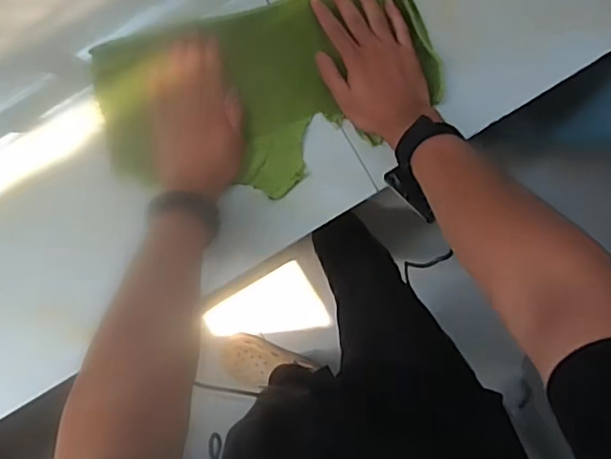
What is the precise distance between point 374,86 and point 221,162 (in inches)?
7.08

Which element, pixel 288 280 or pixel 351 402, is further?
pixel 288 280

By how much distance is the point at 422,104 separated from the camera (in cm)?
55.0

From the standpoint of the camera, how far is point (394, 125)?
54.6cm

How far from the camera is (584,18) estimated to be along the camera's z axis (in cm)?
58.7

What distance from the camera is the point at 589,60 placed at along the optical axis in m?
0.590

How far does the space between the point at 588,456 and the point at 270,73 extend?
429mm

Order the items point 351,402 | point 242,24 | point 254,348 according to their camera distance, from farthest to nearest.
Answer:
point 254,348, point 351,402, point 242,24

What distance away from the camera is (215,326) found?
1480 millimetres

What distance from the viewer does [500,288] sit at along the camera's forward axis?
404mm

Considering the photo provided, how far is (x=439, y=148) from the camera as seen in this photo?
0.489 metres

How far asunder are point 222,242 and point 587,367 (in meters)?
0.353

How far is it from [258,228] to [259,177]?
5.6 cm

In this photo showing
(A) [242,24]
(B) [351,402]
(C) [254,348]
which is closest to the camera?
(A) [242,24]

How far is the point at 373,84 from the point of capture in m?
0.553

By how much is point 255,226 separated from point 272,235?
0.068 ft

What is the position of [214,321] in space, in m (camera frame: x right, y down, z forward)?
(-0.252, 0.243, 1.482)

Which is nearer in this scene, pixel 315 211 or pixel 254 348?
pixel 315 211

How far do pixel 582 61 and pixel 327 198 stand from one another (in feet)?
1.039

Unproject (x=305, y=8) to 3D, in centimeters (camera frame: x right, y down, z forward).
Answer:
(-0.1, -23.9, 55.5)

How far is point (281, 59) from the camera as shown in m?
0.565

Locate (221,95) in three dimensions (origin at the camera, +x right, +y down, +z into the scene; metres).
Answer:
(-0.091, -0.144, 0.551)
